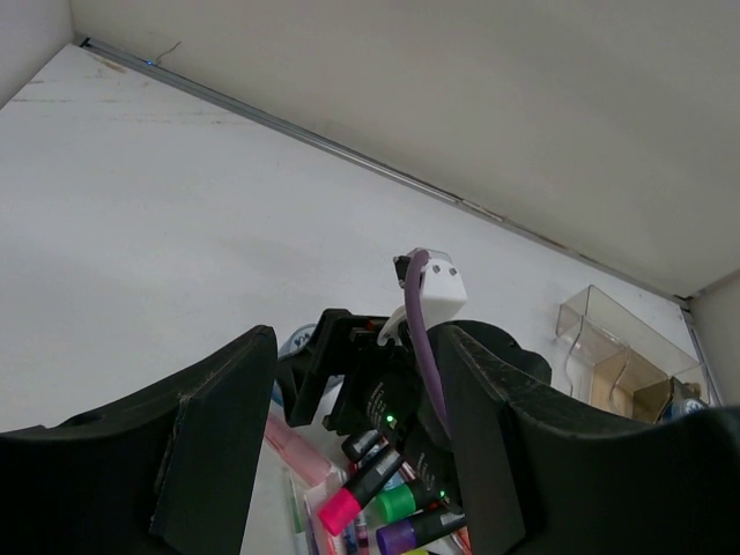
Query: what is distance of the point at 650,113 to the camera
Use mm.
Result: 608 mm
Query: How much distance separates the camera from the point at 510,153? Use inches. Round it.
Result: 27 in
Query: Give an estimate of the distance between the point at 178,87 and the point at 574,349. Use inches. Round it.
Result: 26 in
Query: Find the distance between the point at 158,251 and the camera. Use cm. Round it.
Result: 47 cm
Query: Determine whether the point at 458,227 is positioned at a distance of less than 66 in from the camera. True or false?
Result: True
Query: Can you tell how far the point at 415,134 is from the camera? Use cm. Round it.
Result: 67 cm
